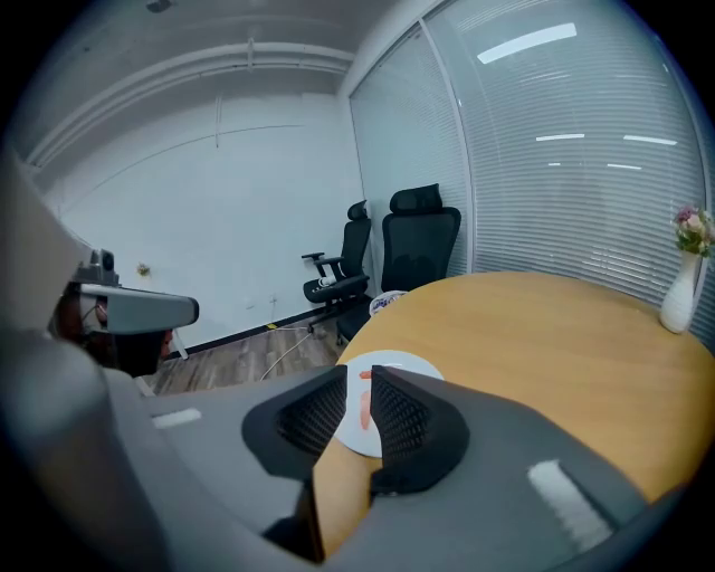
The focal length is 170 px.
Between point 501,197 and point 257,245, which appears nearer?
point 501,197

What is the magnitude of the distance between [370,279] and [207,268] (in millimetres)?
1655

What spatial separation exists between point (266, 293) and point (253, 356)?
2.044 ft

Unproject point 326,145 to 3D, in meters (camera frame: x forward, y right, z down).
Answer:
(1.447, -0.345, -1.403)

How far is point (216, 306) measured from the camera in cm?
136.0

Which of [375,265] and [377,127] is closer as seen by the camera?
[377,127]

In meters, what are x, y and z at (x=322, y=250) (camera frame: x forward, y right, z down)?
(1.716, -0.395, -0.323)

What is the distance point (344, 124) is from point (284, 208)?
1097 mm

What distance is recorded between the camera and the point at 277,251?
152.6 cm

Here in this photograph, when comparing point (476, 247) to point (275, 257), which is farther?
point (275, 257)

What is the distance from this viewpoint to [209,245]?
1.222 m

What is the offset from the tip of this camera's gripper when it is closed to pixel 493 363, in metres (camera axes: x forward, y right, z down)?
(0.088, 0.201, 0.067)

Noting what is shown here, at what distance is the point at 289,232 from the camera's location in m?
1.535

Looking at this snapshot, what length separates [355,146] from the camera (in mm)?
1389

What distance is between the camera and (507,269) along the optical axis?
0.654m

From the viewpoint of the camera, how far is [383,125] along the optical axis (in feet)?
3.305

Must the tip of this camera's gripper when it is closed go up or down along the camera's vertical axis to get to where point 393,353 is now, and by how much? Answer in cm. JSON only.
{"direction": "down", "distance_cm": 5.7}

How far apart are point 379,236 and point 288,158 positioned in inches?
46.13

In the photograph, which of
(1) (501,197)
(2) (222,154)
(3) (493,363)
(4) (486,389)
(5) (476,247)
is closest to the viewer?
(4) (486,389)

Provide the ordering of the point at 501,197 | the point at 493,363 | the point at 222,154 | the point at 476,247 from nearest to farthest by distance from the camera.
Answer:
the point at 493,363 < the point at 501,197 < the point at 476,247 < the point at 222,154

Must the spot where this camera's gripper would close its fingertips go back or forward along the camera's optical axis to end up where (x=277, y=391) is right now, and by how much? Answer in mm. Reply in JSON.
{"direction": "back", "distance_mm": 40}

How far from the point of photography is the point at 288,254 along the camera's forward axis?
5.185 ft

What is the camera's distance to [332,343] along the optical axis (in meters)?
1.397

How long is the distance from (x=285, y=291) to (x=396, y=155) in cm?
155.9

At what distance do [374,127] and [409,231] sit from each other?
3.211ft

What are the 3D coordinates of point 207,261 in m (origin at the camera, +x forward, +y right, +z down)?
(1.242, -1.417, -0.183)

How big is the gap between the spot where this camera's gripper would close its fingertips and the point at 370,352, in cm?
16.0
